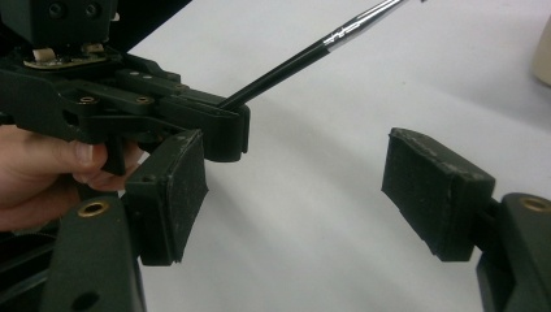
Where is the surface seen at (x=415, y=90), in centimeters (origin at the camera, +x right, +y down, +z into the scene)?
(10.9, -5.1, 21.6)

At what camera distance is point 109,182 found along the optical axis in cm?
16.9

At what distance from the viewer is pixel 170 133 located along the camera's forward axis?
0.423 feet

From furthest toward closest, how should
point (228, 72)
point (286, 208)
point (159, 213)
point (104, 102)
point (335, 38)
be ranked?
1. point (228, 72)
2. point (286, 208)
3. point (104, 102)
4. point (335, 38)
5. point (159, 213)

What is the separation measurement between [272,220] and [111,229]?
5.83 inches

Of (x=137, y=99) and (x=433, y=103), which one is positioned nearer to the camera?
(x=137, y=99)

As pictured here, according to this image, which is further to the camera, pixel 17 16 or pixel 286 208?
pixel 286 208

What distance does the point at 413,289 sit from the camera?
5.92 inches

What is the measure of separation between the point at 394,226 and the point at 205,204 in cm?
14.2

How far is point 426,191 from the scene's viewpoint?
3.17 inches

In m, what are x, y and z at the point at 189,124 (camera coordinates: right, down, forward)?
(-0.038, -0.015, 0.126)

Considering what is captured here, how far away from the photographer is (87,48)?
0.16m

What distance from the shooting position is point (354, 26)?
9.4 centimetres

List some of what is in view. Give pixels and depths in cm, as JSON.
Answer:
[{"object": "brush", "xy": [306, 57], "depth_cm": 10.4}]

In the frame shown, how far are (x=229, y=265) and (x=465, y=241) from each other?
156 mm

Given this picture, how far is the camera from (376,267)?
0.533ft

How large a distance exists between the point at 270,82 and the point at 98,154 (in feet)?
0.32

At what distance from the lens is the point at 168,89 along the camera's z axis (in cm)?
14.8
